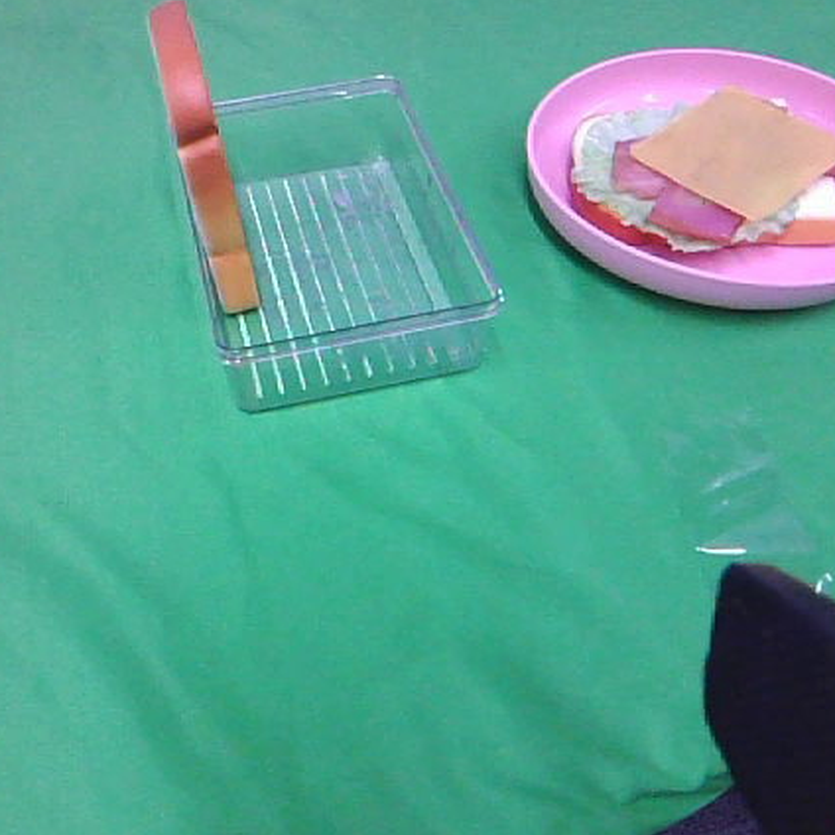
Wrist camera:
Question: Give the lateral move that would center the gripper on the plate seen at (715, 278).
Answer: 19.5 centimeters to the right

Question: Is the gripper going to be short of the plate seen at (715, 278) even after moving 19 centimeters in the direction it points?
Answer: Yes

